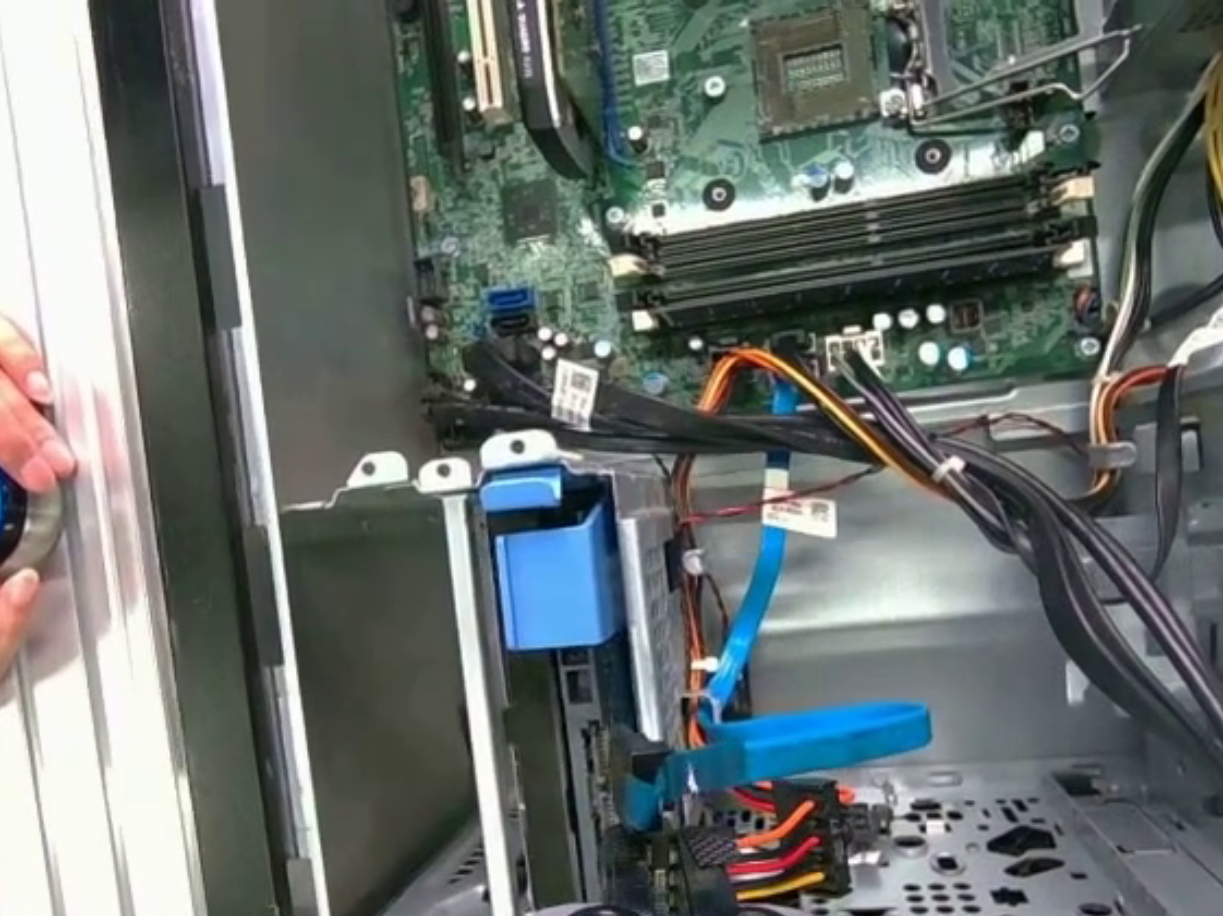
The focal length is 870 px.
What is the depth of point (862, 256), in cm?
30.3
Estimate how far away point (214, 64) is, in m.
0.19
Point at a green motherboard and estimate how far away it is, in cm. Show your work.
Pixel: (766, 201)
Edges: (410, 200), (1088, 200)
Span in the image = 1088 - 410 = 678 px
True span ≈ 24.1 cm
Depth = focal length · true span / span in the image = 870 · 24.1 / 678 = 30.9 cm
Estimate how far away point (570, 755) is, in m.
0.20
